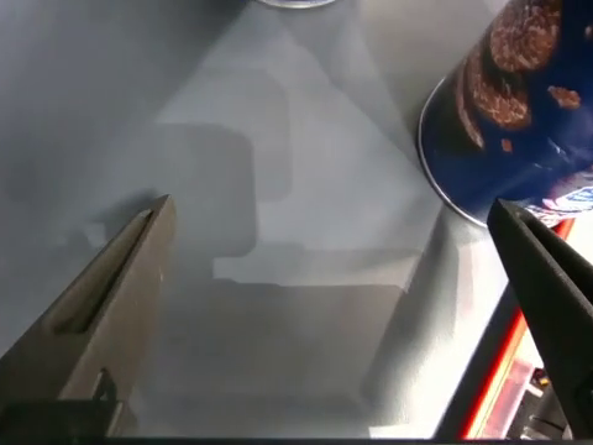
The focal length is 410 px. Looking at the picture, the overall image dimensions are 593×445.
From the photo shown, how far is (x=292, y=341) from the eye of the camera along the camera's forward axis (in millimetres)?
132

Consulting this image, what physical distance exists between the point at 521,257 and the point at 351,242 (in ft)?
0.17

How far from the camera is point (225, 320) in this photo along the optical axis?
5.24 inches

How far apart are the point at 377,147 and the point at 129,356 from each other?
0.10 m

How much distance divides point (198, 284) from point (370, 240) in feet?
0.20

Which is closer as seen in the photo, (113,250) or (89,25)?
(113,250)

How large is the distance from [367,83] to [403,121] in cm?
2.0

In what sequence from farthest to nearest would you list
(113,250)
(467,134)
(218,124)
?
(218,124) > (467,134) > (113,250)

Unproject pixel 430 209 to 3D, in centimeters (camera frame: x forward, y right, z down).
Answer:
(14.4, 4.7, -0.4)

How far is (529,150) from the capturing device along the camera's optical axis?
106 mm

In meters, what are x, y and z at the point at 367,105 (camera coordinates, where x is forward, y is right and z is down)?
(0.153, 0.027, -0.044)

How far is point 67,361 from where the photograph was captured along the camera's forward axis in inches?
2.81

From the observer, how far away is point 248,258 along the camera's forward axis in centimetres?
13.8

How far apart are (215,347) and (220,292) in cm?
1.8

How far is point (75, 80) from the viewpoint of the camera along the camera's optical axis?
0.499ft

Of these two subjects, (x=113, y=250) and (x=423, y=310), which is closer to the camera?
(x=113, y=250)

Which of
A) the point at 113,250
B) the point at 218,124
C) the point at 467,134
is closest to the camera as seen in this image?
the point at 113,250

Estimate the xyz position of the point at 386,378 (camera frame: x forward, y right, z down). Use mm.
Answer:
(130, 29, 51)

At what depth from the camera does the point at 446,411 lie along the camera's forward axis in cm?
12.9

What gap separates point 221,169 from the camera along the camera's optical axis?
0.14m

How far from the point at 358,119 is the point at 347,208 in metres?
0.04

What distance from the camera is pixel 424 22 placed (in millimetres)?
163

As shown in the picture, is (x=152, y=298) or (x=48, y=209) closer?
(x=152, y=298)
